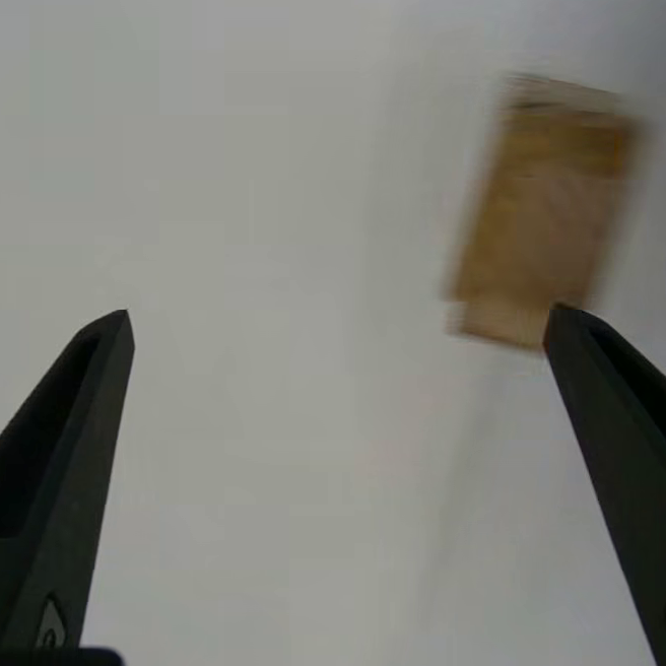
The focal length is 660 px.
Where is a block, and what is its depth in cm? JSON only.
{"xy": [544, 208], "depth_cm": 15.6}
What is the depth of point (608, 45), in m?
0.165
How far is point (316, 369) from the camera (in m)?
0.257
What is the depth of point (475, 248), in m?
0.166
